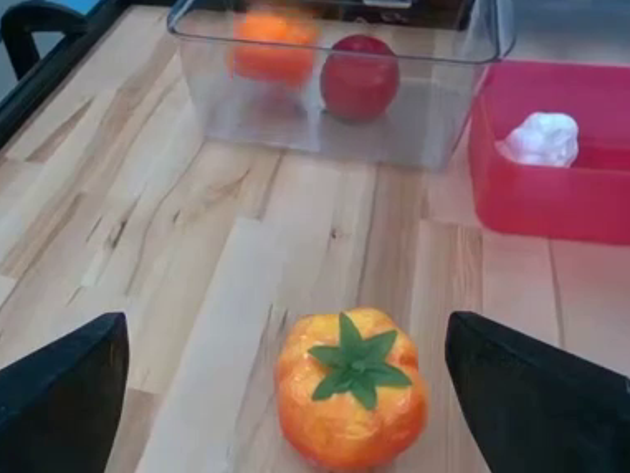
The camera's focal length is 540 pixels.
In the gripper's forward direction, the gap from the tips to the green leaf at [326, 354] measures 12 centimeters.
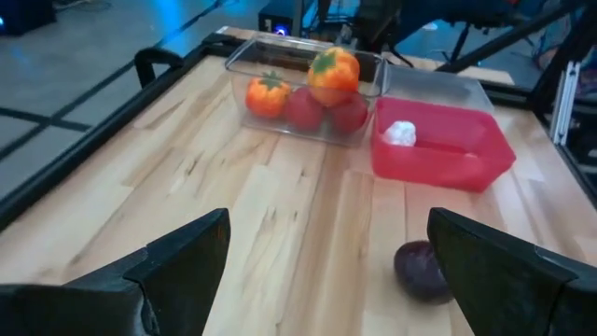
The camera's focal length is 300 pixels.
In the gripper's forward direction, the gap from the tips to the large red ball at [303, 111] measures 37 centimeters.
